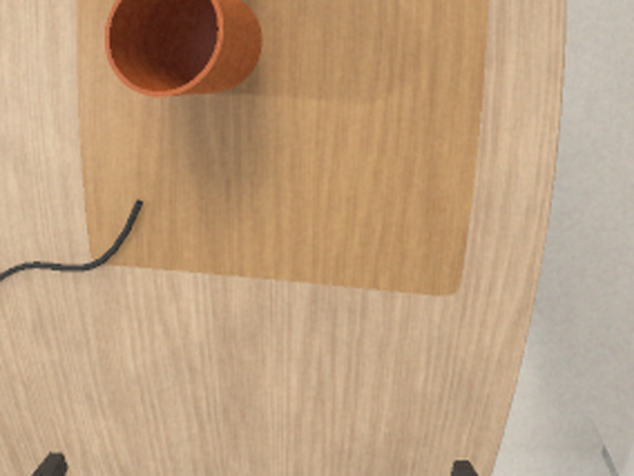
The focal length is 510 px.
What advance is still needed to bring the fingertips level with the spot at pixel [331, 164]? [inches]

10.9

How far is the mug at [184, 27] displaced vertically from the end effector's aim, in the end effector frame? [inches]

up 4.0

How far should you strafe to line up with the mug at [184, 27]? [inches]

left 2.9

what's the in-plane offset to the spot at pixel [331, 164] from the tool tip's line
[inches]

right 1.2 / up 0.2

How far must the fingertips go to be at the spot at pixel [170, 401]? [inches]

14.7

